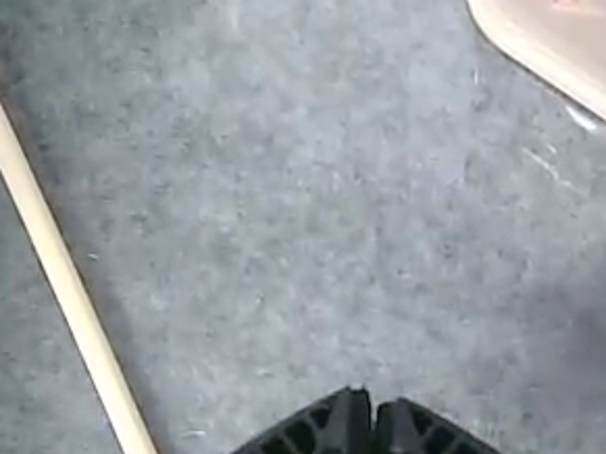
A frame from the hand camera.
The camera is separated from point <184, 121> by 8.1 in.
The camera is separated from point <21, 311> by 8.0 in.
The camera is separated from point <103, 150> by 8.1 in.
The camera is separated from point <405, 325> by 7.4 in.
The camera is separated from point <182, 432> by 7.6 in.
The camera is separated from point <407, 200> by 7.6 in.
